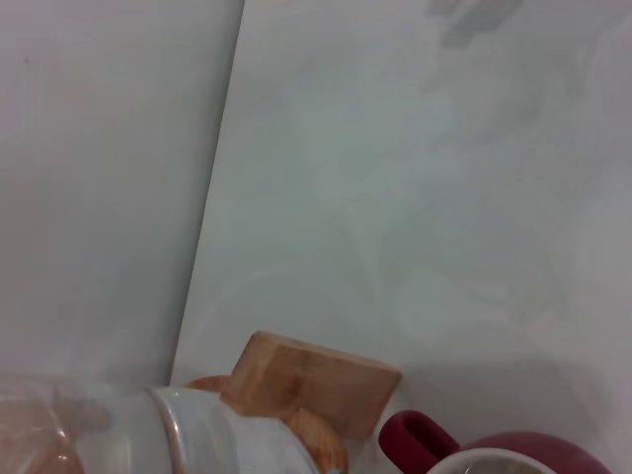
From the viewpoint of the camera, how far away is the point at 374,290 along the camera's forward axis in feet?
1.183

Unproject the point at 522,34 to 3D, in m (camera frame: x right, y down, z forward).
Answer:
(0.126, -0.122, 0.359)

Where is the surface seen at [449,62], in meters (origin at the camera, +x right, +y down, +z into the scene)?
(0.088, -0.111, 0.379)

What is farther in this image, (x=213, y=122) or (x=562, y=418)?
(x=213, y=122)

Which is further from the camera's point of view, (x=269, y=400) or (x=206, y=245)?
(x=206, y=245)

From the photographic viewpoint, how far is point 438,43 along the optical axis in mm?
386

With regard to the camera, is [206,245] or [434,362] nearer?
[434,362]

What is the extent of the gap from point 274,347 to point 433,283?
0.140 meters

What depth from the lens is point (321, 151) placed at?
41.0cm

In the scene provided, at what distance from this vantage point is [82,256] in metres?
0.372

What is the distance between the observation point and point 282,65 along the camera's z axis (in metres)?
0.450

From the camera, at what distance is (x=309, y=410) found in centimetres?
26.6

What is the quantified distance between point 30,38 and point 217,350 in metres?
0.221

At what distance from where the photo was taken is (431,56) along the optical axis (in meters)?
0.387

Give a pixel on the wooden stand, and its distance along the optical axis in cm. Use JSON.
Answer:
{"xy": [311, 387], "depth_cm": 26.2}

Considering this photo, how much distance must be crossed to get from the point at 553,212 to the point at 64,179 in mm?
279

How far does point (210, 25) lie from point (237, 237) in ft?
0.558

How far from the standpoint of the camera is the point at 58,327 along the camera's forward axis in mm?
359
